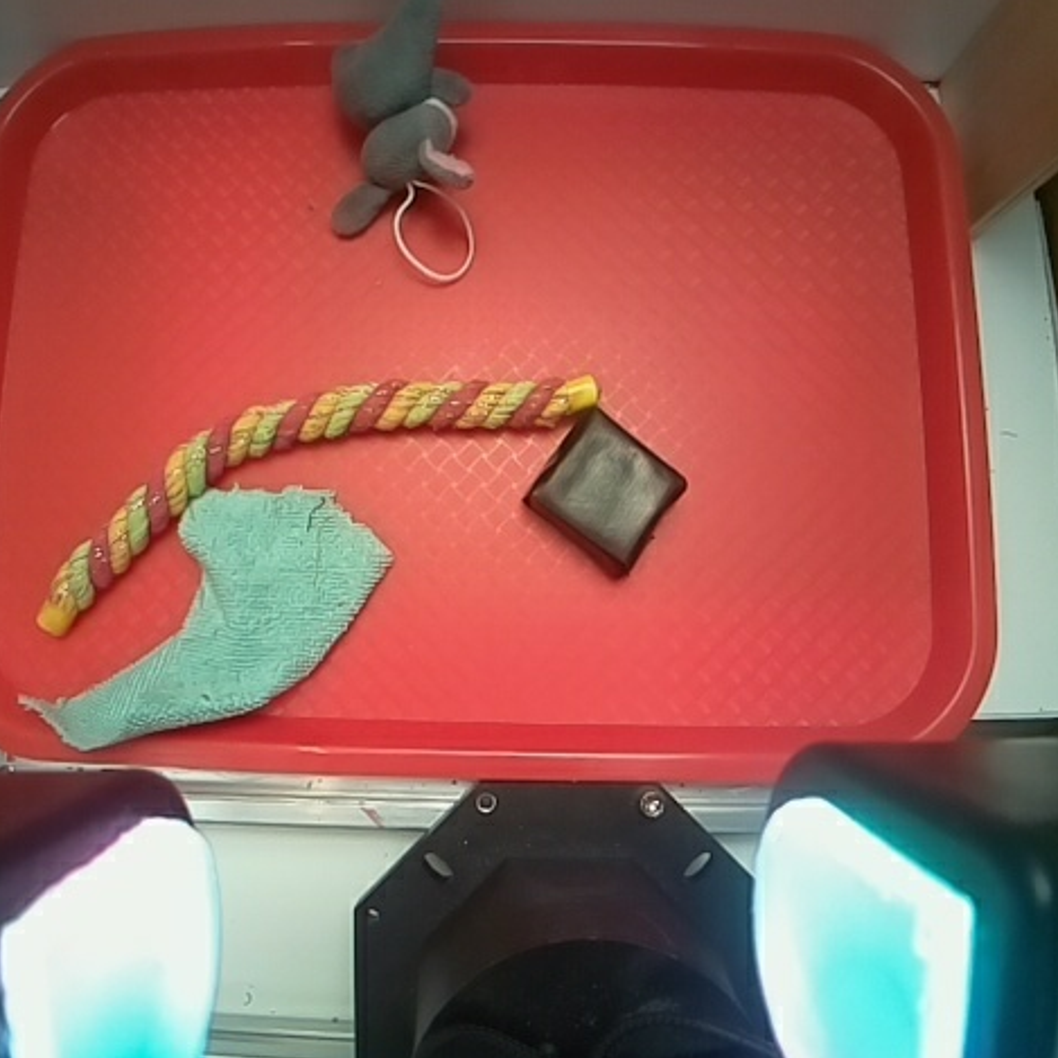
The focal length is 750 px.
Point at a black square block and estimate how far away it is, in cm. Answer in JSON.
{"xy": [607, 492], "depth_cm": 26.5}
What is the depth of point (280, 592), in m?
0.28
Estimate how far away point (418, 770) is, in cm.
27.2
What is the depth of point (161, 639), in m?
0.29
